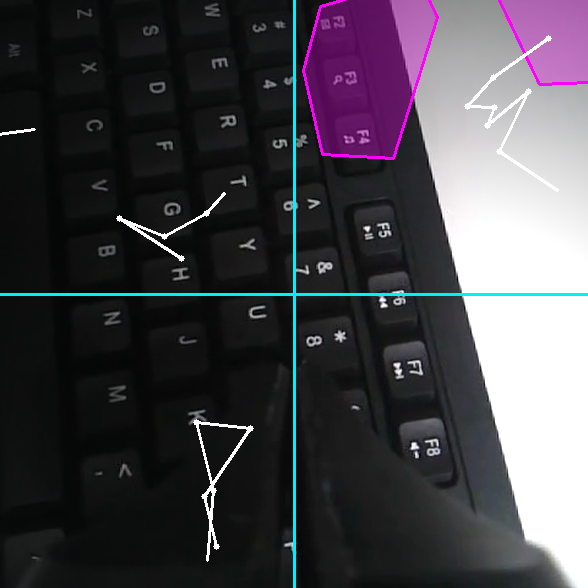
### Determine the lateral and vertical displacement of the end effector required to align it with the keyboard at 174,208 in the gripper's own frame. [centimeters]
left: 3.1, up: 3.1

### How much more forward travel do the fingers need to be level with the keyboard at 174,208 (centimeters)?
6.2

